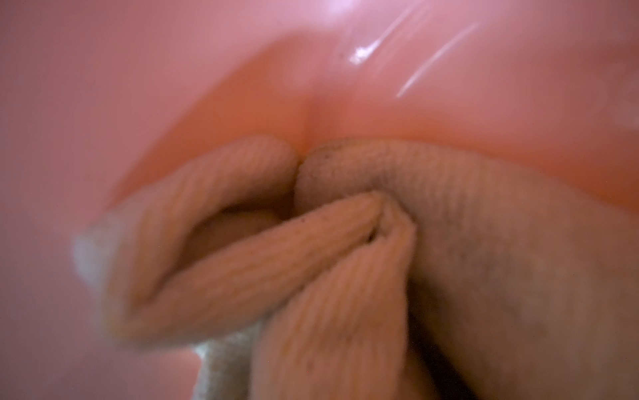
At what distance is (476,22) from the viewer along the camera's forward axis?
0.050m

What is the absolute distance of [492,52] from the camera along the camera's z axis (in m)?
0.052

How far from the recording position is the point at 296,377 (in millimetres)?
56

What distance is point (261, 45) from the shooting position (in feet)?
0.177

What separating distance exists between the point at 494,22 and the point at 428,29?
13 mm

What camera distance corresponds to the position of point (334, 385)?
0.055 m

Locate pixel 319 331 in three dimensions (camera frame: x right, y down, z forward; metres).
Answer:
(-0.001, 0.033, 0.059)

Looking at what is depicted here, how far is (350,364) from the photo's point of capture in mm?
58

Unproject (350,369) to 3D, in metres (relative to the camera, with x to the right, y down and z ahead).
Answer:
(0.008, 0.041, 0.058)

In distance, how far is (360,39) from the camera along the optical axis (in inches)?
2.19

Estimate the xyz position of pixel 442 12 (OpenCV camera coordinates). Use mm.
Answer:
(27, -39, 51)

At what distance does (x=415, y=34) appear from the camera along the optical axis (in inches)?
2.10

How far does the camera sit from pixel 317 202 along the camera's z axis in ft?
0.264
